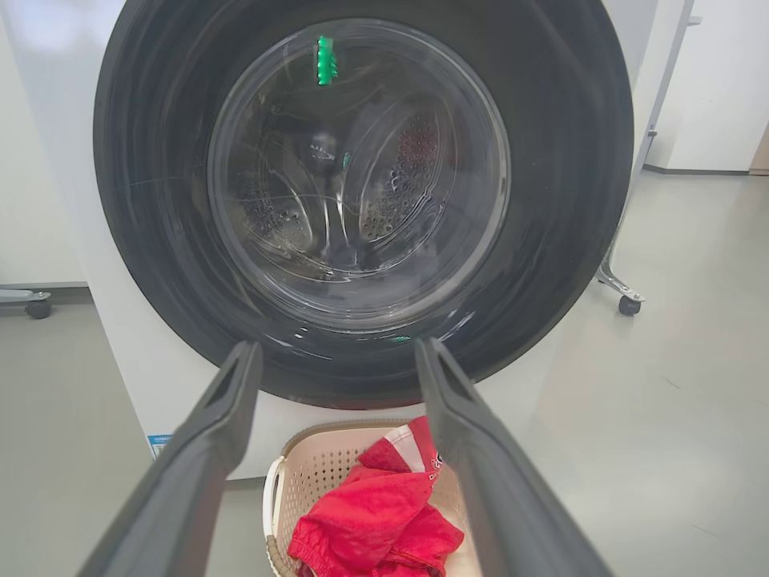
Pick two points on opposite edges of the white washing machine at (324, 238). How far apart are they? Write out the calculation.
Physical span ≈ 51.0 cm
Endpoints: (77, 238), (610, 238)
Span in the image = 610 − 77 = 533 px
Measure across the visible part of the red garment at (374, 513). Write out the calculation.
Physical span ≈ 15.7 cm
Endpoints: (290, 541), (429, 496)
Span in the image = √((429 − 290)² + (541 − 496)²) = 146 px
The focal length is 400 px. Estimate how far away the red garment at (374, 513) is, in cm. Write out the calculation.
Depth = focal length × physical span ÷ span in the image = 400 × 15.7 ÷ 146 = 43.0 cm
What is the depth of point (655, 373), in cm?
84.4
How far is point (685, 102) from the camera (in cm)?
262.5
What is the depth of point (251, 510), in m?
0.560
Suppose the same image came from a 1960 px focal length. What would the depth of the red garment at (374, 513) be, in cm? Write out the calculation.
Depth = focal length × physical span ÷ span in the image = 1960 × 15.7 ÷ 146 = 210.8 cm
